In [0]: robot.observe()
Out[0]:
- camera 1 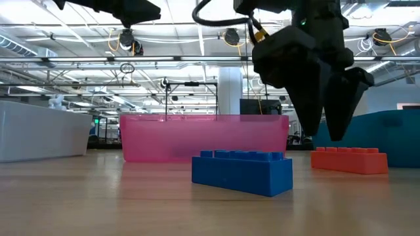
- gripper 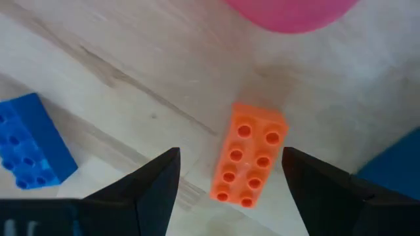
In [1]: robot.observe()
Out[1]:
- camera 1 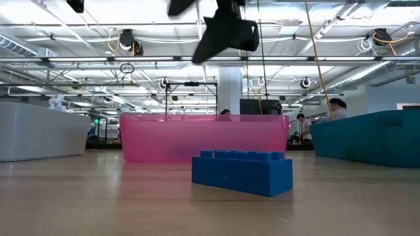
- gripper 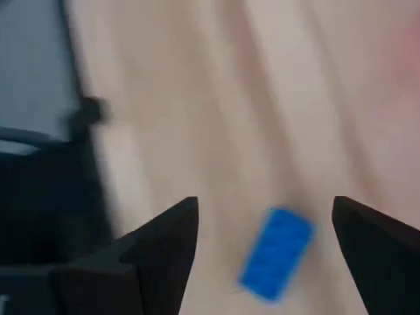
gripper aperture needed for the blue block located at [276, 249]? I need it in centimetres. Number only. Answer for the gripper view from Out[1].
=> 3.4
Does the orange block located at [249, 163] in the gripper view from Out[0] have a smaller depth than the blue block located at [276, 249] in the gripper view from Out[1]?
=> yes
